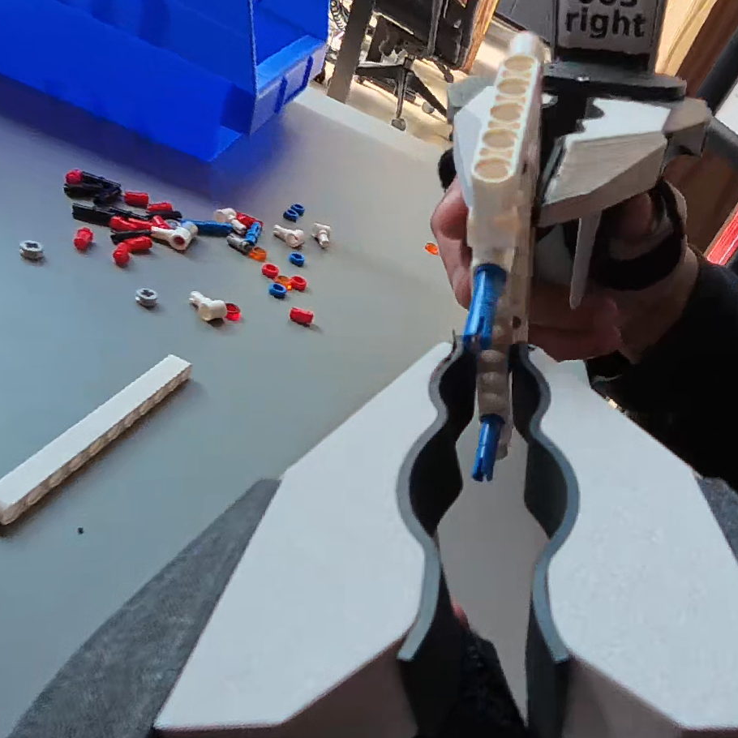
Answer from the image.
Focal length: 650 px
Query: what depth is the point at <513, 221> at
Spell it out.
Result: Eleven centimetres.
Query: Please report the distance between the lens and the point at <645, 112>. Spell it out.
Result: Twenty-one centimetres.
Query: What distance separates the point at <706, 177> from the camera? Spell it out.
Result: Seventy-two centimetres.
